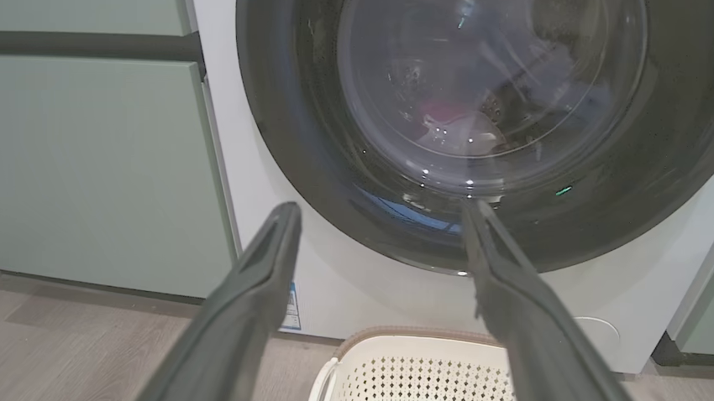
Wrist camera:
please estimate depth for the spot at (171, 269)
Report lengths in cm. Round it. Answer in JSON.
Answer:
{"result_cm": 68}
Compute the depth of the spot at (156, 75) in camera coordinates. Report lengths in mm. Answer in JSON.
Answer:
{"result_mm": 478}
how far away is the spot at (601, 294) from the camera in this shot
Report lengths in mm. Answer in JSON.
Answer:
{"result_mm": 523}
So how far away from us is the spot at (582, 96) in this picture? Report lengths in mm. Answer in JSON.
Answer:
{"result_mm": 395}
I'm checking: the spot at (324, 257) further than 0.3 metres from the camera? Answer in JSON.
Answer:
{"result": true}
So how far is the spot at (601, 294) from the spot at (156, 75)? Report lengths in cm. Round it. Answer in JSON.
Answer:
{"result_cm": 61}
